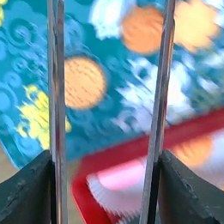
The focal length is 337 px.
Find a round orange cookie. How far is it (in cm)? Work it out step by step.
Pixel: (86, 81)
Edge pixels: (84, 56), (84, 109)
Size in pixels = 109 - 56 = 53 px
Actual size ~ 4.8 cm
Depth = focal length * actual size / size in pixels = 337 * 4.8 / 53 = 30.5 cm
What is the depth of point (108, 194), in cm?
32.7
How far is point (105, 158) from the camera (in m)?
0.302
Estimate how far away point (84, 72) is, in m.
0.303
